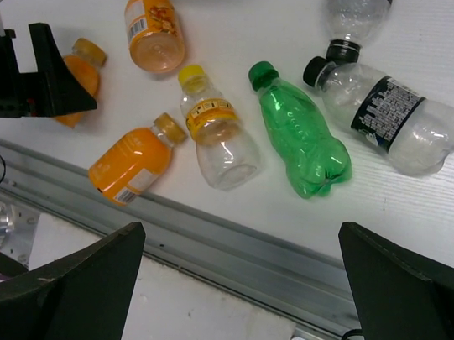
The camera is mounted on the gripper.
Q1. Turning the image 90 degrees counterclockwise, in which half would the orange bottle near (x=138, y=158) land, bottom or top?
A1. Bottom.

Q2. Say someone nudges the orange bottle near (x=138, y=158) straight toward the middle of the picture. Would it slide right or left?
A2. Right.

